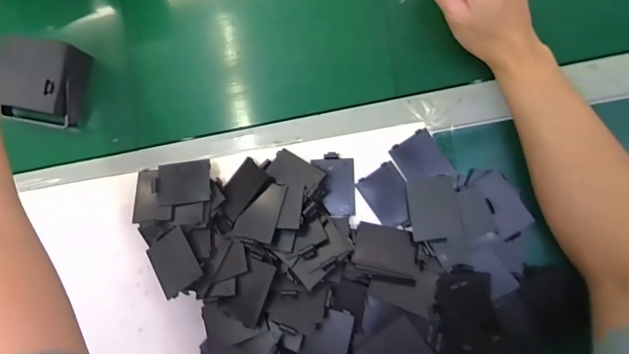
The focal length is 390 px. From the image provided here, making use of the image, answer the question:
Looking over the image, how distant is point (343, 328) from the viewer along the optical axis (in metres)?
0.379

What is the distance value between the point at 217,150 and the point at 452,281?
0.913 ft

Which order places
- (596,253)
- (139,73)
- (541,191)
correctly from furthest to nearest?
1. (139,73)
2. (541,191)
3. (596,253)

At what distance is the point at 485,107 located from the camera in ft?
1.280

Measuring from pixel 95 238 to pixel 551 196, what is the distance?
47.3 cm

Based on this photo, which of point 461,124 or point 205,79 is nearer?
point 461,124

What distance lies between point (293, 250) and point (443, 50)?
0.936ft

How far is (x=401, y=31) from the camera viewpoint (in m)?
0.461

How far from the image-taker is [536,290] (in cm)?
37.5

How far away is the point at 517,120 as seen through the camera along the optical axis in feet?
1.221

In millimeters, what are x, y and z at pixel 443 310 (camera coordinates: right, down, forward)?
(125, 129, 375)

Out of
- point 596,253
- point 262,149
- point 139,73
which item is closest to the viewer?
point 596,253

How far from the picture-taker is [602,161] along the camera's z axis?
0.331 m

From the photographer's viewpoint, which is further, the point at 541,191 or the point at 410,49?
the point at 410,49

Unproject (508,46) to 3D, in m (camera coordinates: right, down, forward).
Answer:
(0.179, -0.120, 0.358)

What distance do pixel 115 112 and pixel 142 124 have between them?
4.0cm

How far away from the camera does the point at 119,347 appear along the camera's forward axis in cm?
42.2

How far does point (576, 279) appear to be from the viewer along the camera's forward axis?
36.2 centimetres

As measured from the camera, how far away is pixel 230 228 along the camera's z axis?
0.401 metres

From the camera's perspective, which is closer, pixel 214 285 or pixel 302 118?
pixel 214 285

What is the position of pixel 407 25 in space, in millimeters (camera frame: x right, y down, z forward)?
(109, -177, 454)

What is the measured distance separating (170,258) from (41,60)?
315 millimetres

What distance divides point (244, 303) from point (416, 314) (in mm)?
163
